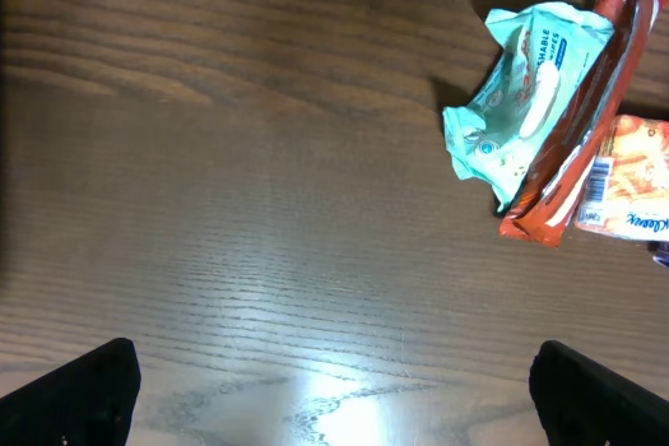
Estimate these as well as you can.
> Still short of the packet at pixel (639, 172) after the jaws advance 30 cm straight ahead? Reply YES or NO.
NO
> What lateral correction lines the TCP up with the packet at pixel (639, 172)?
right by 19 cm
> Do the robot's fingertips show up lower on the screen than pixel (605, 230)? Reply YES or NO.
YES
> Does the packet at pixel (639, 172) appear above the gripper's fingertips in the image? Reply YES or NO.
YES
